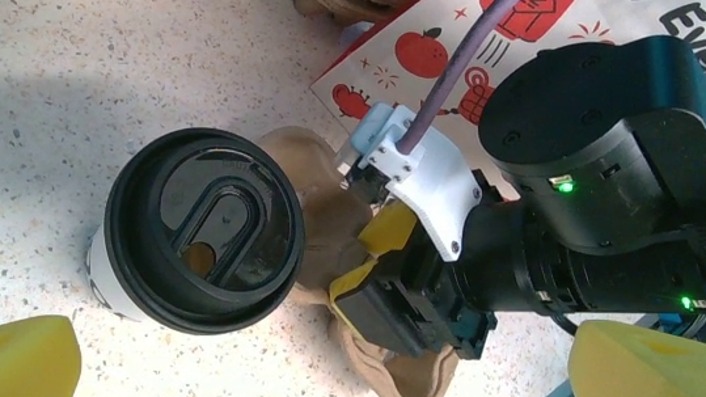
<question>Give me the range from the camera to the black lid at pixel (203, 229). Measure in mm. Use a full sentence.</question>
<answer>Measured from the camera, the black lid at pixel (203, 229) is 205 mm away.</answer>
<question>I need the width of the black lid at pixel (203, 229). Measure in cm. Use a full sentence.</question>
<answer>The black lid at pixel (203, 229) is approximately 8.2 cm in width.</answer>
